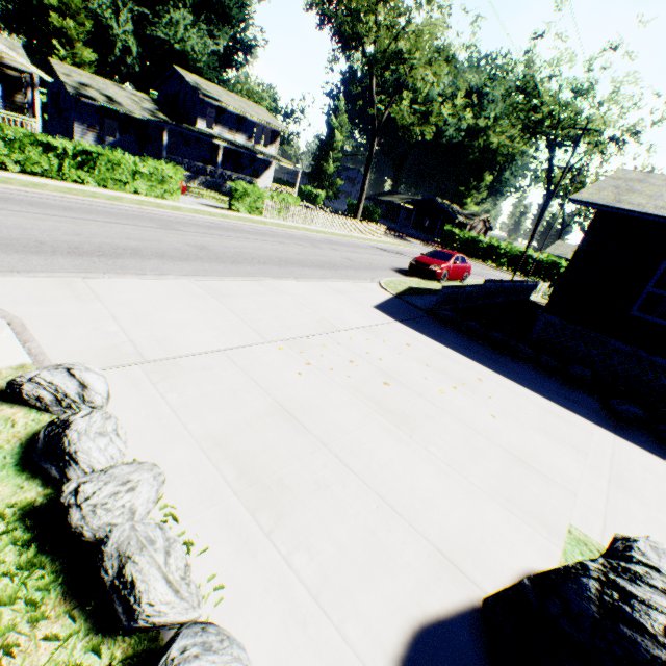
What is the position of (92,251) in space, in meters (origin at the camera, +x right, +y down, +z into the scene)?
(-5.87, -1.99, 8.11)

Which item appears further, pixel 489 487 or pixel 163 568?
pixel 489 487

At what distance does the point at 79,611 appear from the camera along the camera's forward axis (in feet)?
6.98

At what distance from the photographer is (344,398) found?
5.22 m

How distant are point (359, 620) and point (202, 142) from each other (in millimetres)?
41236

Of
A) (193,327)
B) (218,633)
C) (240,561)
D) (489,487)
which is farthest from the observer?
(193,327)

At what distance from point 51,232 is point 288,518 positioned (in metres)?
9.78

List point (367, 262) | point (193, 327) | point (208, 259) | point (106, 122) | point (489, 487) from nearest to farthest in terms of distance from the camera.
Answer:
point (489, 487), point (193, 327), point (208, 259), point (367, 262), point (106, 122)

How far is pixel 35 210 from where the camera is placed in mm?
10062

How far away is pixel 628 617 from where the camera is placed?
6.37ft

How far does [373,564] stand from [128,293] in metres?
6.22

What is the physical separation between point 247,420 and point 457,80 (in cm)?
9235

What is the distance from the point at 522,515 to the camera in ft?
12.9

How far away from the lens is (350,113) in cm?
7575

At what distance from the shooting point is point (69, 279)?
633 centimetres

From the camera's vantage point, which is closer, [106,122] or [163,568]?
[163,568]

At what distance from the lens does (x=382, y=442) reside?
4465 millimetres

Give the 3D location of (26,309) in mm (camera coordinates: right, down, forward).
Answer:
(-4587, -350, 4984)

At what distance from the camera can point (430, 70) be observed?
3169 cm

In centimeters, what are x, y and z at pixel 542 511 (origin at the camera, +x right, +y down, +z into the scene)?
(258, 219, 409)

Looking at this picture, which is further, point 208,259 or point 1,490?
point 208,259

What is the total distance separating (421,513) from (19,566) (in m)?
3.35

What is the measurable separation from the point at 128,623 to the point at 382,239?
109 ft
